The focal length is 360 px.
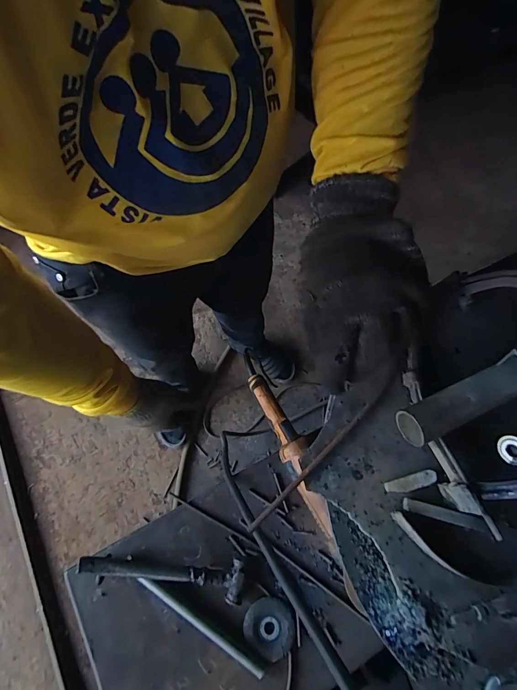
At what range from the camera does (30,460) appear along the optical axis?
106.3 cm

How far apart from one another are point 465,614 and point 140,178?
1.361 feet

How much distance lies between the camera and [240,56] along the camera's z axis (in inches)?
9.60

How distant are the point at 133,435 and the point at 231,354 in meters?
0.40

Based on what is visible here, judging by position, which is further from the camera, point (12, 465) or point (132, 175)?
point (12, 465)

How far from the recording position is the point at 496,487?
0.915ft

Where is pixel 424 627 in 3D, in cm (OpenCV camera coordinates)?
(12.9, 22.0, 28.2)

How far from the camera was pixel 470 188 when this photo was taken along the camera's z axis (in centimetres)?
187.7

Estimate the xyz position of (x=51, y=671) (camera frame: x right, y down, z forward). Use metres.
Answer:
(-0.501, 0.792, 0.881)

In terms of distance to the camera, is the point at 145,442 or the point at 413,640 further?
the point at 145,442

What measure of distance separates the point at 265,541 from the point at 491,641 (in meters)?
0.23

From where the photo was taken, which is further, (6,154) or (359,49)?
(359,49)

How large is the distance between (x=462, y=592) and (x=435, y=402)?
0.15m

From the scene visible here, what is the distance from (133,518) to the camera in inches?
40.50

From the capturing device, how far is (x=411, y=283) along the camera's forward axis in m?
0.28

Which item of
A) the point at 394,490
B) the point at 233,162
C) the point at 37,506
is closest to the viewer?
the point at 233,162

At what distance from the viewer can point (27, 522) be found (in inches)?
38.88

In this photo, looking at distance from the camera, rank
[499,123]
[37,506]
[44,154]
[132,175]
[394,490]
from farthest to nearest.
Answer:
1. [499,123]
2. [37,506]
3. [394,490]
4. [132,175]
5. [44,154]

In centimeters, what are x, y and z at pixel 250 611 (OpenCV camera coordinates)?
(-1.2, 39.3, 53.7)

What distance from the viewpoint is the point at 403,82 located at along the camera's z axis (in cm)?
27.3

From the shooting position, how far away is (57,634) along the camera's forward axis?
0.90 metres

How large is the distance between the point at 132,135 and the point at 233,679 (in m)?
0.66

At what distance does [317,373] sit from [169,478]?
1.904 feet
